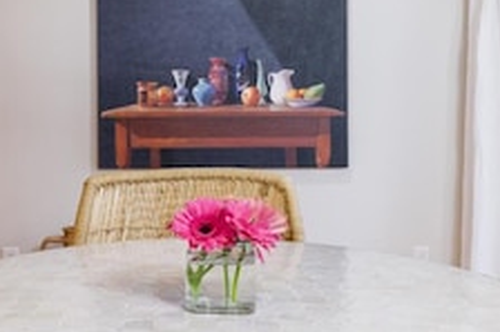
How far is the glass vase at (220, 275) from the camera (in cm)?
138.1
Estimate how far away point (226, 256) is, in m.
1.370
